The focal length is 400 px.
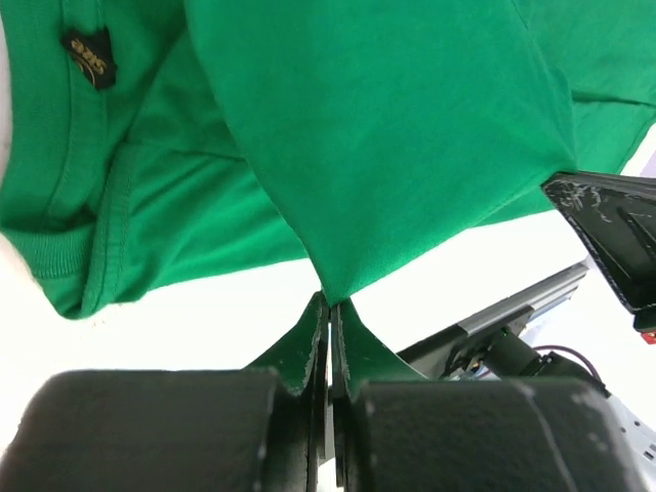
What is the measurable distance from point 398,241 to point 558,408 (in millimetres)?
118

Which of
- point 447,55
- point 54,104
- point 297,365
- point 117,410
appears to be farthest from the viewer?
point 447,55

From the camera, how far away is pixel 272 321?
0.881 feet

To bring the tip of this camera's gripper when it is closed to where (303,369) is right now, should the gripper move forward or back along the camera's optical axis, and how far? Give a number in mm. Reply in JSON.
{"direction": "back", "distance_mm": 73}

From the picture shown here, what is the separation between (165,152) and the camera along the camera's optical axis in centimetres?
15.6

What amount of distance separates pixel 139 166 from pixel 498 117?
0.152 m

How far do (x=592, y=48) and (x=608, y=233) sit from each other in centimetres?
19.5

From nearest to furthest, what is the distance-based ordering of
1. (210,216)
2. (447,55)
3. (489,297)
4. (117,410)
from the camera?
(117,410)
(447,55)
(210,216)
(489,297)

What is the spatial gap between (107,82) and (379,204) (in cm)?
10.4

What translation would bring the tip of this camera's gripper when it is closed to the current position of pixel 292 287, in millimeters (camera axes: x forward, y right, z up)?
(113, -25, -7)

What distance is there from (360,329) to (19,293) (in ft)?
0.480

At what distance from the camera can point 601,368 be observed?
0.764 metres

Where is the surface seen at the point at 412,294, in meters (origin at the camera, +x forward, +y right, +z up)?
(0.372, 0.073, -0.043)

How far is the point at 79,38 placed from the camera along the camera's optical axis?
125mm

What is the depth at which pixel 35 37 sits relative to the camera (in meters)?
0.120

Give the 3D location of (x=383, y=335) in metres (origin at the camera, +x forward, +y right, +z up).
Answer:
(0.383, 0.048, -0.084)

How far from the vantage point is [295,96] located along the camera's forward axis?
0.460 feet

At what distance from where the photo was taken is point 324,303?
0.408 ft

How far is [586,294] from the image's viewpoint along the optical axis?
764 millimetres

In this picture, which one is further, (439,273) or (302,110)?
(439,273)

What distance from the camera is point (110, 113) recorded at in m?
0.142

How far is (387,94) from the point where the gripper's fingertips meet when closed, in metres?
0.081

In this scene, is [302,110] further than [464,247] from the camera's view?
No

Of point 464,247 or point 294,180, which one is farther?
point 464,247

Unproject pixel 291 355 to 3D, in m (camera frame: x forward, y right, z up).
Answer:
(0.085, -0.009, -0.023)

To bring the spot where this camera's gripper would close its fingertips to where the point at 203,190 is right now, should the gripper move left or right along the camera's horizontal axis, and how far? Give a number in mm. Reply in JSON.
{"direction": "left", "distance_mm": 55}

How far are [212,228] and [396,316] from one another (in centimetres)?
23.0
